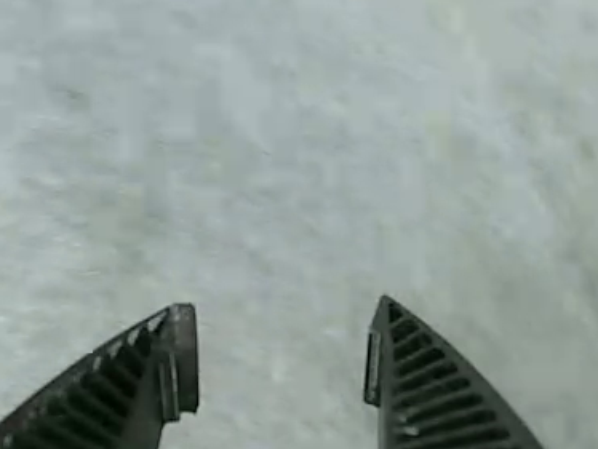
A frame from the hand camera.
Checking: how far is point [245, 90] from point [112, 98]?
[A] 90 mm
[B] 43 mm
Answer: [B] 43 mm
What's the z-distance of point [208, 155] from the camera?
[A] 240 mm
[B] 147 mm
Answer: [A] 240 mm
How far does point [263, 277] lie from the point of view of this shot?
[A] 248 mm
[B] 60 mm
[C] 122 mm
[D] 30 mm
Answer: [A] 248 mm
What's the straight distance from point [594, 341] over to point [171, 21]?
[A] 182 mm
[B] 260 mm
Answer: [A] 182 mm
